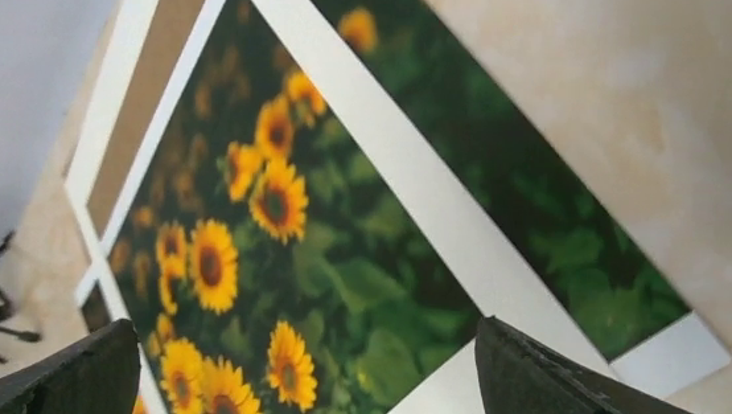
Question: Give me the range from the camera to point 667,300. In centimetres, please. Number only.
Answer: 17.3

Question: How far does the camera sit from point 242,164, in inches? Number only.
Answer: 12.5

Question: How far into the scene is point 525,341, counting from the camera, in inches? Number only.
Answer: 4.9

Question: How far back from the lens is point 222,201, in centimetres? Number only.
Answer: 33.2

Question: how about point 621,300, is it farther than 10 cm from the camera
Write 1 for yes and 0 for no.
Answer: 1

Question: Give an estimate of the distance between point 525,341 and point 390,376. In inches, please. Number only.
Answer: 5.1

